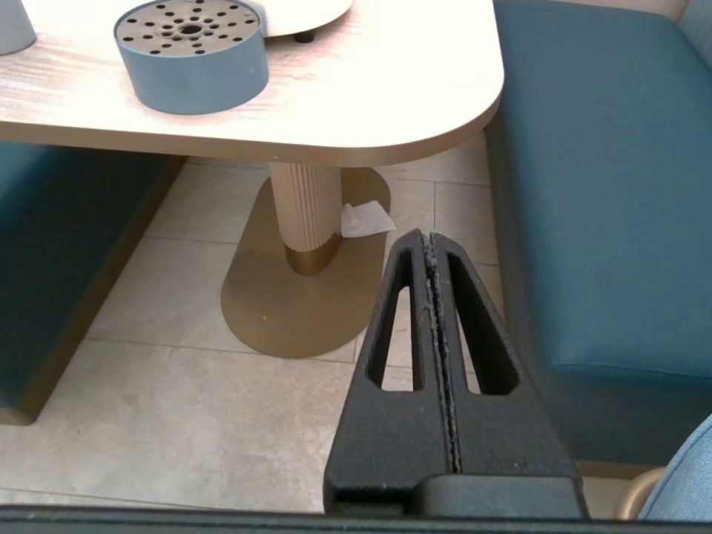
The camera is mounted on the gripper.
[INFO] point column 67, row 170 depth (from camera) (meters): 0.968
[INFO] est. distance the tissue at column 364, row 219 to point column 317, row 328 (meters): 0.367
[INFO] farther item, the tissue at column 364, row 219 vs point column 649, row 434: tissue at column 364, row 219
[INFO] point column 277, row 368 depth estimate (meters): 1.071
